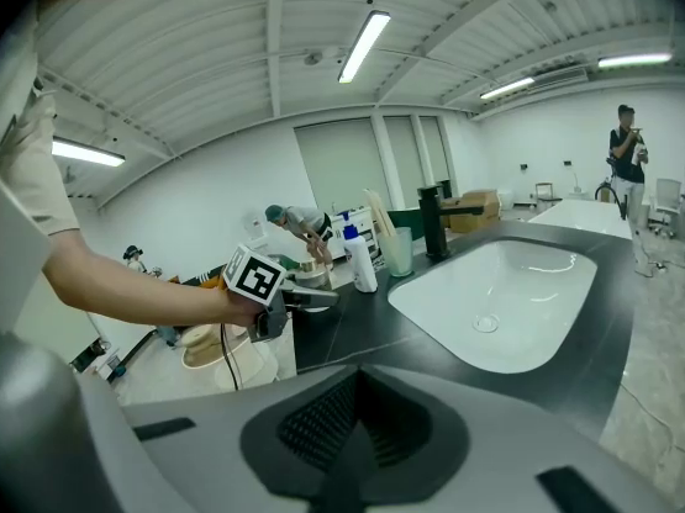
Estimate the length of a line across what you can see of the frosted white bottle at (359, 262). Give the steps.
Physical size ≈ 13.9 cm
Edge pixels: (349, 224), (368, 292)
Apparent size = √((368 − 349)² + (292 − 224)²) = 71 px
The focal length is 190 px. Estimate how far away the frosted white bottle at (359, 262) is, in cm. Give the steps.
Distance = focal length × physical size / apparent size = 190 × 13.9 / 71 = 37.2 cm
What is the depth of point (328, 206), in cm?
315.7
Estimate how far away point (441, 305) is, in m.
0.410
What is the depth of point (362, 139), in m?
3.051
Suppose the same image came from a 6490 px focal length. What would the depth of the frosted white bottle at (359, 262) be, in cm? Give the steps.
Distance = focal length × physical size / apparent size = 6490 × 13.9 / 71 = 1270.6 cm
